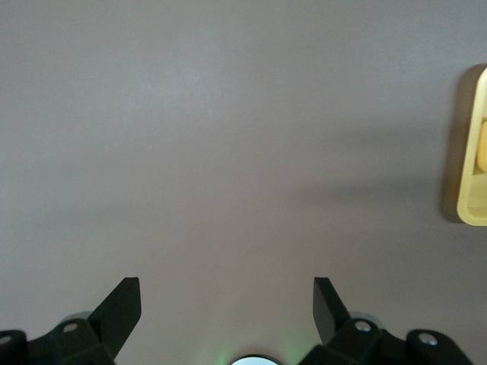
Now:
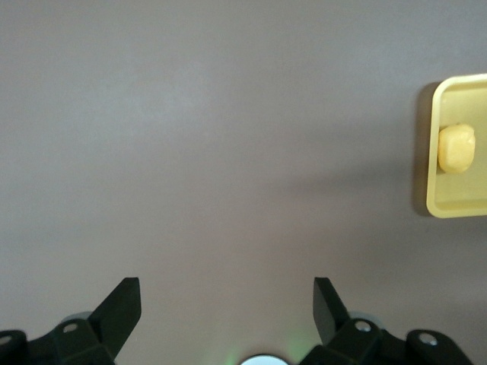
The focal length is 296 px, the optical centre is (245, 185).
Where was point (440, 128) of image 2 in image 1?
[483, 119]
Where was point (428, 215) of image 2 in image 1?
[458, 222]
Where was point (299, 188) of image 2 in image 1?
[309, 180]
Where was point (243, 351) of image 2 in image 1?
[237, 351]
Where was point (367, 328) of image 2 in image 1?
on the gripper
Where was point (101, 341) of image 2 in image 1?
on the gripper
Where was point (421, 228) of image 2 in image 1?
[448, 236]
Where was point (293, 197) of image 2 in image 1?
[302, 189]
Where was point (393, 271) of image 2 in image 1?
[411, 281]
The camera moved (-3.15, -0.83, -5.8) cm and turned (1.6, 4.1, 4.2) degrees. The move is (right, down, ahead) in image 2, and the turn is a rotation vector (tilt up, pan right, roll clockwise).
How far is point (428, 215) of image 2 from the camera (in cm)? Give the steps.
Match in image 1: (458, 222)
Lens distortion: small
With the camera's turn undone = (458, 222) rotated by (-1.6, -4.1, -4.2) degrees = (430, 214)
Disparity in x = 430 − 428 = 2 px, too small to triangulate
Depth by eye ≈ 58.2 cm
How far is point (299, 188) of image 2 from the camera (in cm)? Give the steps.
Match in image 1: (309, 180)
Lens distortion: small
With the camera's turn undone = (309, 180) rotated by (-1.6, -4.1, -4.2) degrees = (287, 184)
Disparity in x = 287 − 299 = -12 px
Pixels from centre = 287 − 245 = 42 px
Depth = (focal length × move right − pixels from centre × move ahead) ÷ disparity = (296 × (-3.15) − 42 × (-5.8)) ÷ (-12) = (-932.4 − (-243.6)) ÷ (-12) = -688.8 ÷ (-12) = 57.4 cm
